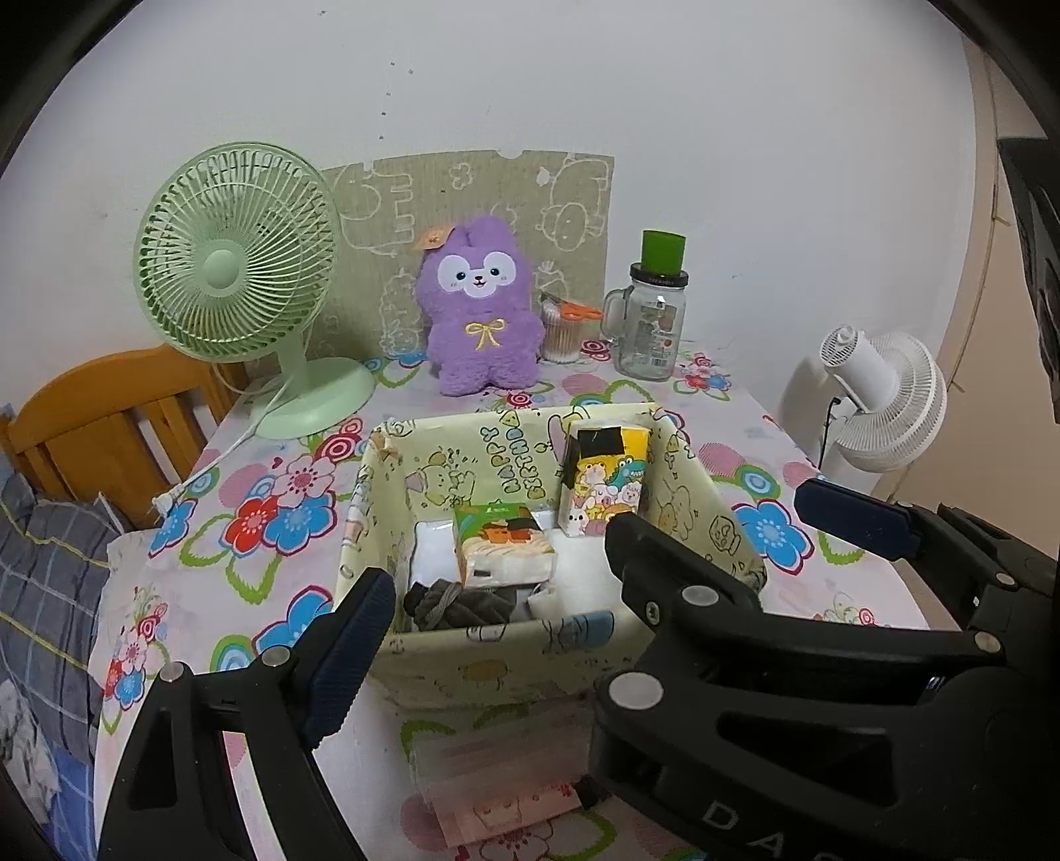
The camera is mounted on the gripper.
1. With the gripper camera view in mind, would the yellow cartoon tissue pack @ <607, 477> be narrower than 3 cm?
Nope.
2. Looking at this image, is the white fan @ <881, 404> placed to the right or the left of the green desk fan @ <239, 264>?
Right.
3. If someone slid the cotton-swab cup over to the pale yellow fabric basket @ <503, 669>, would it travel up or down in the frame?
Down.
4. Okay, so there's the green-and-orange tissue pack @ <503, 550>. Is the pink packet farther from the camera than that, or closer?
Closer.
